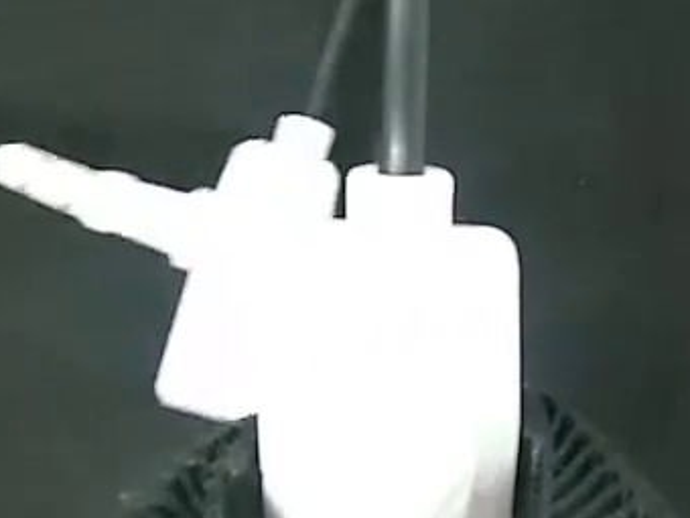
Question: What is the true 3D distance from the surface at (254, 11) to the surface at (593, 370)?
(A) 10.6 cm (B) 5.0 cm
Answer: A

Question: what is distance between the surface at (678, 108) and the surface at (601, 102)
Answer: 1.8 cm

Question: Need depth of the surface at (678, 108) from the camera.
(A) 9.9 cm (B) 14.0 cm (C) 28.4 cm (D) 20.0 cm
Answer: D

Question: How far away does the surface at (601, 102) sit from the point where this was shot?
(A) 19.8 cm (B) 72.9 cm (C) 38.0 cm
Answer: A

Question: How far does the camera sit from the surface at (548, 39)?
(A) 19.7 cm (B) 9.5 cm
Answer: A

Question: The surface at (335, 86) is how far from the camera?
(A) 19.4 cm (B) 37.7 cm
Answer: A

Question: How far would I have to move to get from the surface at (548, 39) to the surface at (335, 86) in a straight line?
(A) 9.8 cm (B) 43.1 cm (C) 20.6 cm (D) 4.7 cm
Answer: D

Question: Checking: how far is the surface at (593, 370) from my camera right now?
(A) 12.7 cm (B) 20.2 cm
Answer: B

